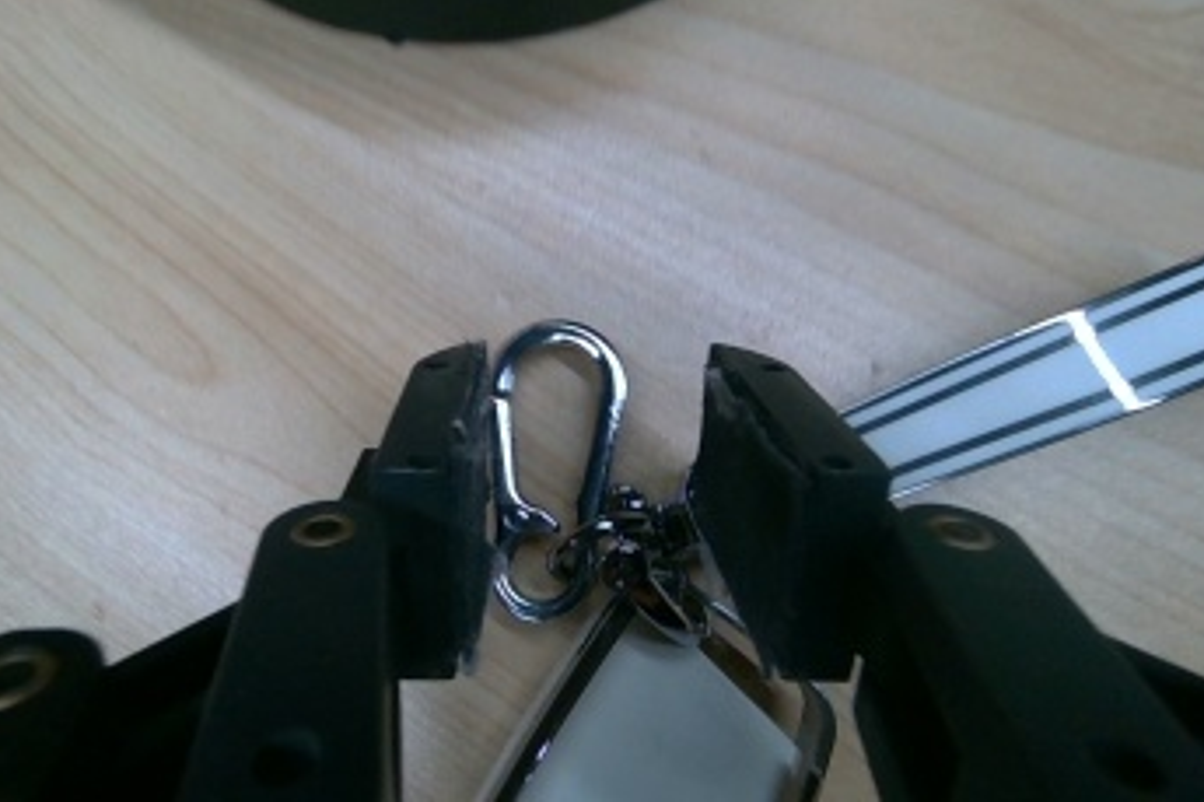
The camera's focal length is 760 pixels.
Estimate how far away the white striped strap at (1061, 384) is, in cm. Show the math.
Physical size ≈ 1.9 cm
Opposite edges: (1036, 322), (1080, 432)
Apparent size = √((1080 - 1036)² + (432 - 322)²) = 118 px
Distance from the camera = focal length × physical size / apparent size = 760 × 1.9 / 118 = 12.2 cm
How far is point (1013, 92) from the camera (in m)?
0.134
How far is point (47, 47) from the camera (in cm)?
13.8
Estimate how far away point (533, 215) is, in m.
0.130
